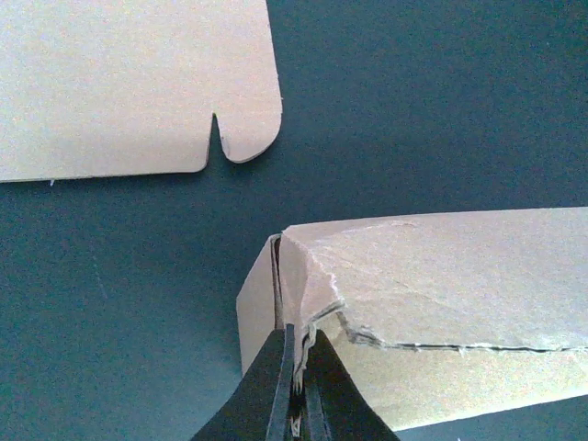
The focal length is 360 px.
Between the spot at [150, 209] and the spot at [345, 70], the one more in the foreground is the spot at [150, 209].
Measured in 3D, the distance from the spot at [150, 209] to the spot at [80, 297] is 7.9 cm.
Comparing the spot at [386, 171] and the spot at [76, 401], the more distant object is the spot at [386, 171].
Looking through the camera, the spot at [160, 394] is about 24.9 cm away.
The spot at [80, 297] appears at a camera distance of 25.4 cm.
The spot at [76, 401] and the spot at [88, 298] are 6.8 cm apart.
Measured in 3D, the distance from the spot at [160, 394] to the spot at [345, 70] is 32.2 cm.
